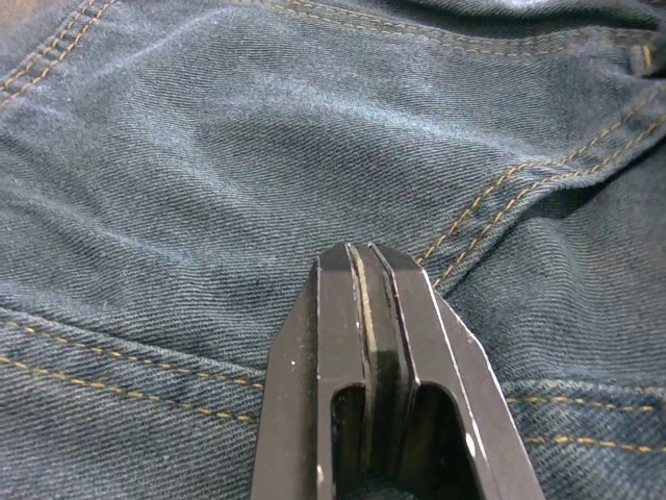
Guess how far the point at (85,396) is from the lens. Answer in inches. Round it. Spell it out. Three inches.
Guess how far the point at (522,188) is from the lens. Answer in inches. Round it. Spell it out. Four inches.
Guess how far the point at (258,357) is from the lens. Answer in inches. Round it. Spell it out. Three inches.
